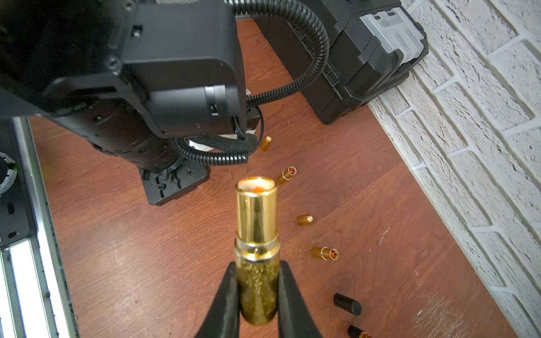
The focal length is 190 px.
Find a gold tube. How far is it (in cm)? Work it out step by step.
Location: (252, 264)
Edge pixels: (235, 251), (279, 251)
Span in pixels = 279 − 235 = 44 px
Real span ≈ 1.6 cm
Depth = focal length × real span / span in pixels = 190 × 1.6 / 44 = 6.9 cm
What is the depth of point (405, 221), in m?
0.441
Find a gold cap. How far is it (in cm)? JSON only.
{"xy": [248, 222], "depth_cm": 6.7}
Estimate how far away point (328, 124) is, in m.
0.473
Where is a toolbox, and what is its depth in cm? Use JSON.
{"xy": [378, 44], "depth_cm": 31.7}
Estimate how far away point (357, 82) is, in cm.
35.0
